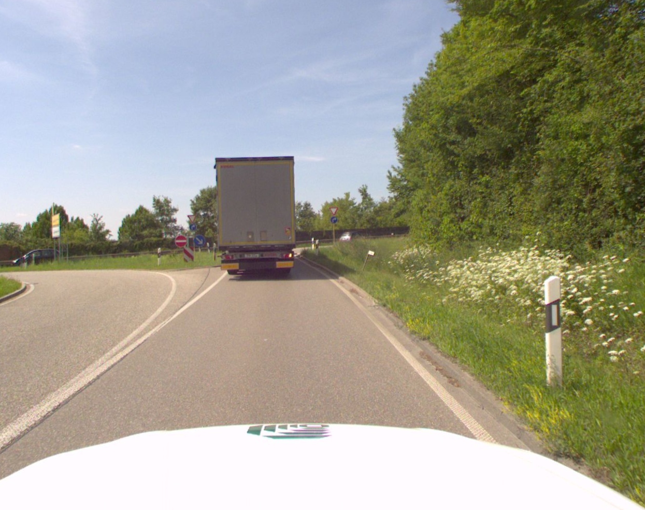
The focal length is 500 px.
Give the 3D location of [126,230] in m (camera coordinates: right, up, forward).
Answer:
(-28.39, 3.43, 69.62)

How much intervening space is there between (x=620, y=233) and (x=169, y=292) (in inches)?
416

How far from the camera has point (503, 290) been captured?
36.1ft

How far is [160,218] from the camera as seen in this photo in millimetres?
65869

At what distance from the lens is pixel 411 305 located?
9695 mm

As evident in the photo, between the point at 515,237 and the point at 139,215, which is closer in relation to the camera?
the point at 515,237

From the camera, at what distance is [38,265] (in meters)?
34.1

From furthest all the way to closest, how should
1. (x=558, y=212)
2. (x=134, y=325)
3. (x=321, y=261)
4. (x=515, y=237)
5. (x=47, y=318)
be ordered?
(x=321, y=261), (x=515, y=237), (x=558, y=212), (x=47, y=318), (x=134, y=325)

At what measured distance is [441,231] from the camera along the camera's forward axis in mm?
21343

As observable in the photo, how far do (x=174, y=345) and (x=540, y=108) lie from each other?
33.8ft

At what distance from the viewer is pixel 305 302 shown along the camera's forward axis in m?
11.3

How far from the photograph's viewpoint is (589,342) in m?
7.12

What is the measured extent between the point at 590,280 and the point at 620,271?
40.1 inches

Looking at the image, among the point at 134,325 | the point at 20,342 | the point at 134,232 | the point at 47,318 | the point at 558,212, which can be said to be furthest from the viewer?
the point at 134,232

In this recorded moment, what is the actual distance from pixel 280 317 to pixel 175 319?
1.92m

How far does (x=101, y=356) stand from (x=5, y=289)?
32.8 feet

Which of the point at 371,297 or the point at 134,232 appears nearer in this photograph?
the point at 371,297

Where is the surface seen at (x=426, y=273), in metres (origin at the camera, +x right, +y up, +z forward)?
(2.68, -0.47, 13.70)

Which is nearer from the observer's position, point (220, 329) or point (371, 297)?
point (220, 329)

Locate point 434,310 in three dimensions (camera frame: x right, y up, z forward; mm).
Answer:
(1892, -940, 8959)

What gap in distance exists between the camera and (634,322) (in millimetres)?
6802

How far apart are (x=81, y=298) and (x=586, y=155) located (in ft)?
40.7

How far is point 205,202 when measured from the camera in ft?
223
